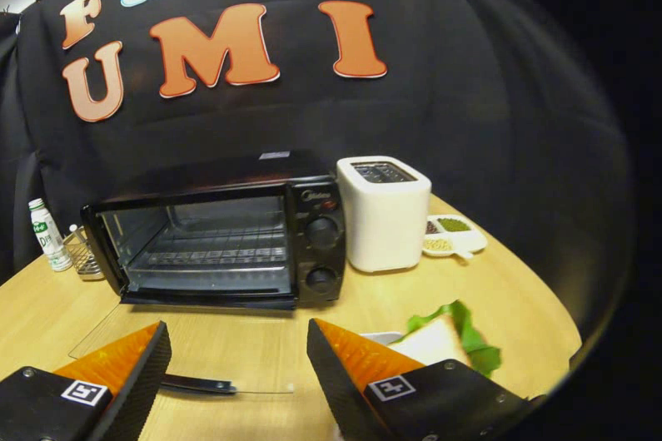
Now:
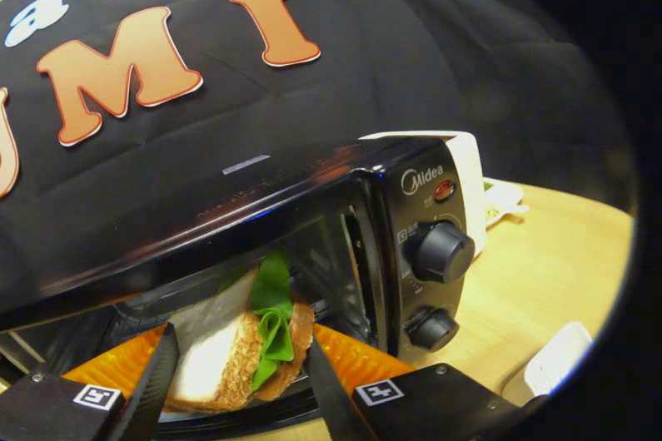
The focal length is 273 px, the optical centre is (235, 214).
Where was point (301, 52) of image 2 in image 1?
[368, 68]
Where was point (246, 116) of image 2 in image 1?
[305, 109]
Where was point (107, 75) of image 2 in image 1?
[206, 52]
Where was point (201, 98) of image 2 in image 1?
[275, 88]
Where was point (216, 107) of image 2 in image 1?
[285, 98]
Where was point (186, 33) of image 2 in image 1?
[275, 32]
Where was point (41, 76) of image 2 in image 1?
[152, 40]
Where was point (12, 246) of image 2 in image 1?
[96, 160]
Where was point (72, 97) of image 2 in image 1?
[176, 63]
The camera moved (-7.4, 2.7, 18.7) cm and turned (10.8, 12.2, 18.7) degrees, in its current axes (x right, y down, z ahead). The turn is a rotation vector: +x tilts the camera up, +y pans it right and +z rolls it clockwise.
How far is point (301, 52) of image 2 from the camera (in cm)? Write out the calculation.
Same point in image 1: (368, 68)
Lens distortion: too large to triangulate
Estimated depth ≈ 51.0 cm
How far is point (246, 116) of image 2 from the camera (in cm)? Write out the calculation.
Same point in image 1: (305, 109)
Lens distortion: too large to triangulate
Estimated depth ≈ 53.4 cm
